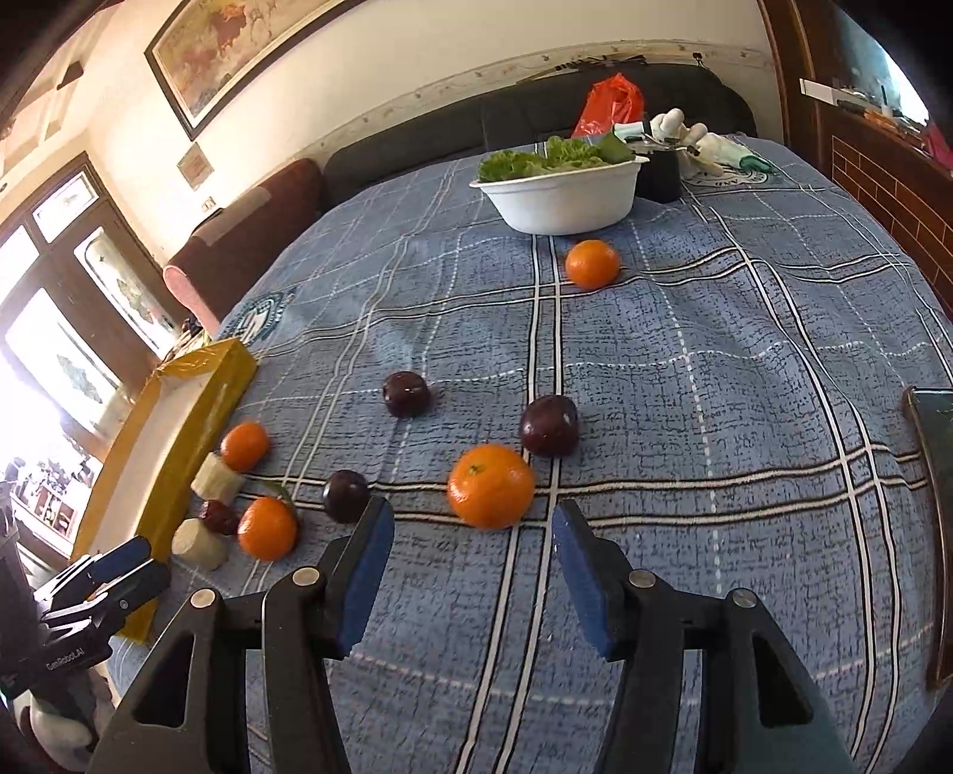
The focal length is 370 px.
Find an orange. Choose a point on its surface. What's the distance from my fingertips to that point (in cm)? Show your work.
Where the fingertips would meet: at (474, 511), depth ~ 12.9 cm
Orange: at (491, 484), depth ~ 13.5 cm
Forward = object depth - fingertip depth = 13.5 - 12.9 = 0.6 cm
Right of the fingertips ~ 0.7 cm
Down from the fingertips ~ -0.9 cm
Distance = sqrt(forward**2 + right**2 + down**2) = sqrt(0.6**2 + 0.7**2 + (-0.9)**2) = 1.3 cm
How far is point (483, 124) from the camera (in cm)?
107.9
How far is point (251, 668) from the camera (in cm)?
13.6
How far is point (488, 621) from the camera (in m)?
0.126
